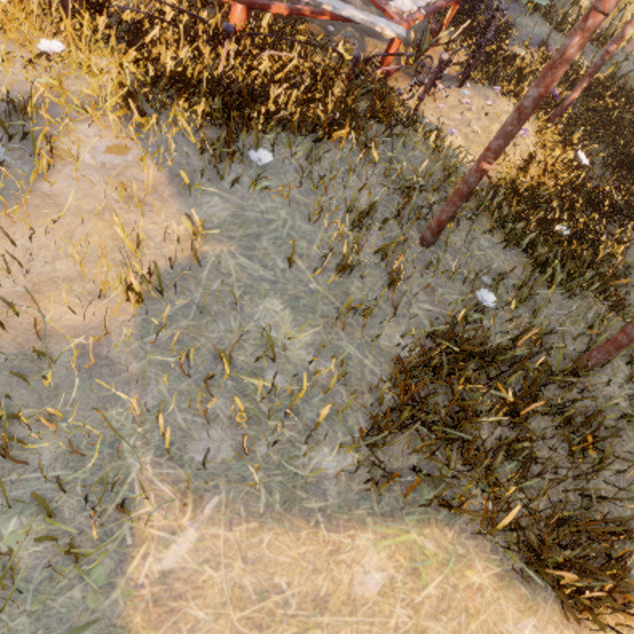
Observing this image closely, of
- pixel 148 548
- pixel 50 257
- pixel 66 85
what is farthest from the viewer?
pixel 66 85

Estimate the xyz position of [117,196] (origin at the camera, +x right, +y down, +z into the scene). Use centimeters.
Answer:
(-198, -116, 518)

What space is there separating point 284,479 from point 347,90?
6.20m

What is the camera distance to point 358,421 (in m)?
4.26

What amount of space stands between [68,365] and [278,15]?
7.74 m

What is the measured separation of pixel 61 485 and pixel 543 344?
4.84m

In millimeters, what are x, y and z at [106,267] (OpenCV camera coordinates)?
(-1926, -432, 4683)

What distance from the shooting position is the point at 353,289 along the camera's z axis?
523 centimetres

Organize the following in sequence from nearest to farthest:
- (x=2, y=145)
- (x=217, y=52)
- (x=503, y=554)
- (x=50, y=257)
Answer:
(x=503, y=554), (x=50, y=257), (x=2, y=145), (x=217, y=52)

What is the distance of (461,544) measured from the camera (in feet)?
12.7

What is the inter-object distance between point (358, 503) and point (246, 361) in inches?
58.5

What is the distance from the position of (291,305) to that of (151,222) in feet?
5.37

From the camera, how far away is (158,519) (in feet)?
11.0

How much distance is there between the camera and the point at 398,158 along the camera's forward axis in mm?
7276

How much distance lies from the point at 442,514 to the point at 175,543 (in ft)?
6.82

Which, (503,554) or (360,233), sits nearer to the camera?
(503,554)

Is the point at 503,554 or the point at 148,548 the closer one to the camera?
the point at 148,548

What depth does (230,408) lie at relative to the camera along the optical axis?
13.2 feet

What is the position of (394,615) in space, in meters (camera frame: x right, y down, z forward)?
(0.54, 2.10, 3.39)

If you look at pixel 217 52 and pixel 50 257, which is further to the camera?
pixel 217 52

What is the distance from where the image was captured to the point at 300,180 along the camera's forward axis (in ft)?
18.7

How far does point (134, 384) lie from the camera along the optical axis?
13.1ft

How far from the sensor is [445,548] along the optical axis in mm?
3820
